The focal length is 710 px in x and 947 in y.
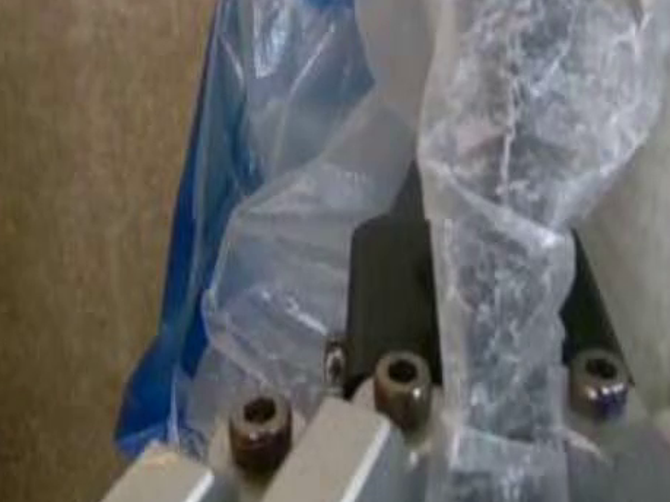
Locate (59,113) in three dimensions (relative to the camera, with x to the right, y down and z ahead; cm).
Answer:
(-16.5, -6.3, 43.8)

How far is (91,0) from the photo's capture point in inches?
18.83

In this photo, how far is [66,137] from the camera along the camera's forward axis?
0.431m

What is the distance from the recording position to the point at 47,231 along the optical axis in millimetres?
404

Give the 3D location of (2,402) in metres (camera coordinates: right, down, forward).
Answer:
(-0.162, 0.055, 0.362)

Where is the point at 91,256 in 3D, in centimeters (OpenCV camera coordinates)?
(-13.3, 0.2, 40.2)

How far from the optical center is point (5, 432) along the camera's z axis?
356 mm

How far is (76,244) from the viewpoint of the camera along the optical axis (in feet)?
1.322

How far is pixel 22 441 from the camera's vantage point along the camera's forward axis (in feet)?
1.165

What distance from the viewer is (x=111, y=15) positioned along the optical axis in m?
0.476

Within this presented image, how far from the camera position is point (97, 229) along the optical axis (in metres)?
0.408

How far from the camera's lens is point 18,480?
34.7 cm
